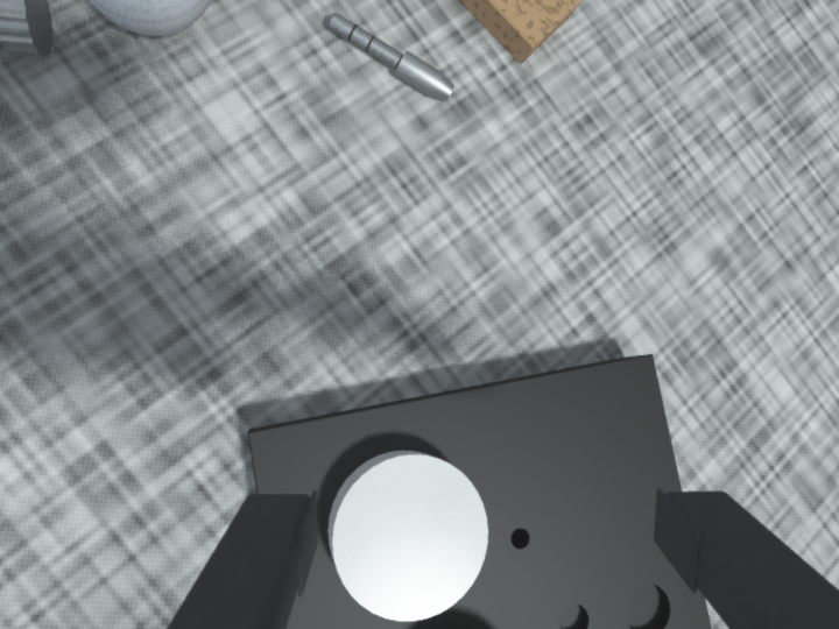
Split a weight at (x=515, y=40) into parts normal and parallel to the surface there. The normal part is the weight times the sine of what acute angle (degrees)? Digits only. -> 1
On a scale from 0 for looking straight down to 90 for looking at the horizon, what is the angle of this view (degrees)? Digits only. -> 16
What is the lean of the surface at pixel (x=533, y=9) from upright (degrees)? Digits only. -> 90
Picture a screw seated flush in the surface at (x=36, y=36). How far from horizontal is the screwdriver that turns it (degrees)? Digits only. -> 0
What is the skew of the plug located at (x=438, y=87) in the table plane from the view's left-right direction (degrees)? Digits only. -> 27
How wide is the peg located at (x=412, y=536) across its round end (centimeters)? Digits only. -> 5
